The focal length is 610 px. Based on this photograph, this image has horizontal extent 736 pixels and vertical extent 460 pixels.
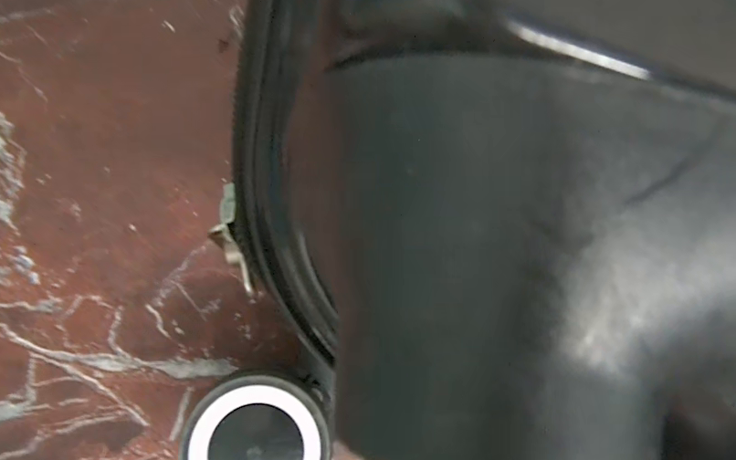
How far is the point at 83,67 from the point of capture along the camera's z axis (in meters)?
0.277

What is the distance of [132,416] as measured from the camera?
0.886 feet

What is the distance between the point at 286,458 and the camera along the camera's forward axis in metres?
0.252

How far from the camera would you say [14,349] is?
0.872 feet

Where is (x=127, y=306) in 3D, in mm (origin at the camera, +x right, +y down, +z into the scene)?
(-97, 31, 273)

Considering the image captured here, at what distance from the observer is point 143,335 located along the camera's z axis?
10.74 inches

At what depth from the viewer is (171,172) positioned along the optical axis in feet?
0.916

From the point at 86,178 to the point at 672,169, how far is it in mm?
257

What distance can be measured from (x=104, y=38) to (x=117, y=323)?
11.1 cm

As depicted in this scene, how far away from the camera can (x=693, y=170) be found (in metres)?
0.063

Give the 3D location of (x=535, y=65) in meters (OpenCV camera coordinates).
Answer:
(0.018, -0.016, 0.063)

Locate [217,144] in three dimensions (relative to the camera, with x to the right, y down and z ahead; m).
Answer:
(-0.062, -0.033, 0.283)

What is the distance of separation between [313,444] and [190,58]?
0.162 meters

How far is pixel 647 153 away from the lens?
6.3 cm

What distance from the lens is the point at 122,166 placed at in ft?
0.907

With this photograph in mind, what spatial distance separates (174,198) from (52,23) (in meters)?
0.080
